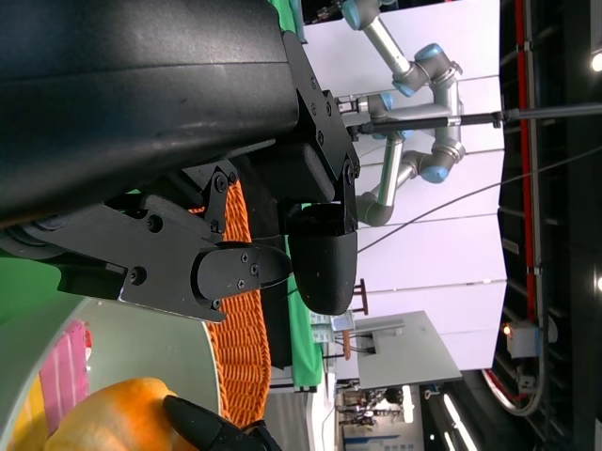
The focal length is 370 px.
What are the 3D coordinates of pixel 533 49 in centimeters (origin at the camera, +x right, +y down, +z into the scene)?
(259.5, -203.2, 416.1)

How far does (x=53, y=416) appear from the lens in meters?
0.21

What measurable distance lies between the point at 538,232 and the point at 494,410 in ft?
9.29

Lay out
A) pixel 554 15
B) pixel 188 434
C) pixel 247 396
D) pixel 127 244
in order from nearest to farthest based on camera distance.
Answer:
1. pixel 127 244
2. pixel 188 434
3. pixel 247 396
4. pixel 554 15

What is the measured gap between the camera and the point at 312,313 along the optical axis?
3.370 ft

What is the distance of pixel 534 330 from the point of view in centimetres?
437.8

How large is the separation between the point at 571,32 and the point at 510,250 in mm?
2572

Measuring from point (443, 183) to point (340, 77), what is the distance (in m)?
0.83

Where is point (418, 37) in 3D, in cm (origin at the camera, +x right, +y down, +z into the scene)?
(58.4, -100.0, 192.5)

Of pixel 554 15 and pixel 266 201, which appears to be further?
pixel 554 15

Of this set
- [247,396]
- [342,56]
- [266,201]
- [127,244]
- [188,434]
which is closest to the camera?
[127,244]

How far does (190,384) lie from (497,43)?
2.23m

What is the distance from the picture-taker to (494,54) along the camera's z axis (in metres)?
1.92

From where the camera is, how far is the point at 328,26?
1.96m

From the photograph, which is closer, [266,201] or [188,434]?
[188,434]

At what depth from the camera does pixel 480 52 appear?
6.310 ft

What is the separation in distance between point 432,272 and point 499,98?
1040 mm

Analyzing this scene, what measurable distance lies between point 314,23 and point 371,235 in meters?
1.23

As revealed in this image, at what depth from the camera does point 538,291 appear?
4262 millimetres

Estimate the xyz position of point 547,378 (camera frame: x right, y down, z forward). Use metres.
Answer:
(2.832, 1.790, 4.276)

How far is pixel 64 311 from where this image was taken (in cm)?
15.5

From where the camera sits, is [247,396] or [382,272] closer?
[247,396]

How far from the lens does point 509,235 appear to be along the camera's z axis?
4.87 metres
